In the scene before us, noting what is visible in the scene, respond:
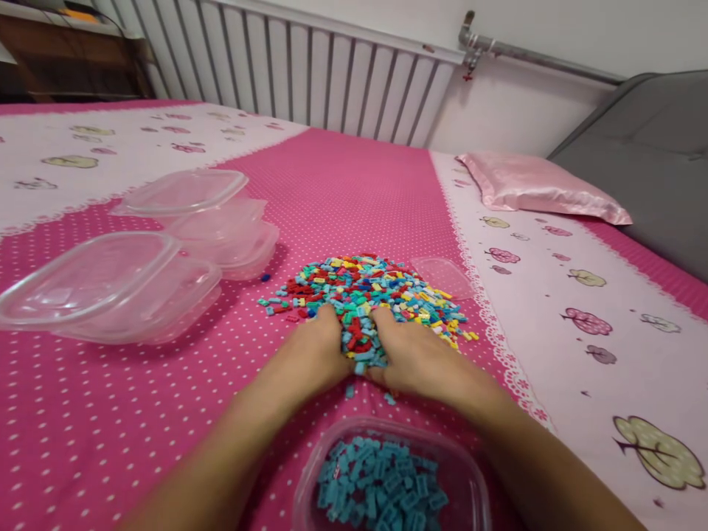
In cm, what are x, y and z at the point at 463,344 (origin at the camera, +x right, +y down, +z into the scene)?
(15.0, 14.2, 29.8)

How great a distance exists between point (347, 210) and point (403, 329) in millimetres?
449

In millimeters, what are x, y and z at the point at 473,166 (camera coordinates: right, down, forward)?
(585, -639, 1078)

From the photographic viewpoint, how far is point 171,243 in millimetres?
241

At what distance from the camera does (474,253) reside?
491mm

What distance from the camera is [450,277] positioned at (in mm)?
401

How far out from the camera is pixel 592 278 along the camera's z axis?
0.463 m

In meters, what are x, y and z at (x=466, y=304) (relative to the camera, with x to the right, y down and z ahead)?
(0.181, 0.082, 0.351)

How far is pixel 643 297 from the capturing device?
1.380 feet

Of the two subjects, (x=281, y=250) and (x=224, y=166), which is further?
(x=224, y=166)

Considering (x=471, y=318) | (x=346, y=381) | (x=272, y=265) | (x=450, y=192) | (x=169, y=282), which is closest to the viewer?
(x=346, y=381)

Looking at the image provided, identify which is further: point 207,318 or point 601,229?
point 601,229

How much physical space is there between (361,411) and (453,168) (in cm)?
127.0

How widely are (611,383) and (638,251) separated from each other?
2.109 feet

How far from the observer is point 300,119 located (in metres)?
1.421

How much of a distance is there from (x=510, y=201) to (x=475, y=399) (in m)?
0.849

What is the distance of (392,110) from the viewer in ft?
4.237

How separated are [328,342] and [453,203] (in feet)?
2.373

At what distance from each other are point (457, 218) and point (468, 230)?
7.9 cm

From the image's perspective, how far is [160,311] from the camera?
28.0 cm

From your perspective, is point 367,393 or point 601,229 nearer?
point 367,393

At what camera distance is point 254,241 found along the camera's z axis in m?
0.324

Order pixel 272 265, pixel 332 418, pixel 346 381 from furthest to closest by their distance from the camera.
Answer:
1. pixel 272 265
2. pixel 346 381
3. pixel 332 418
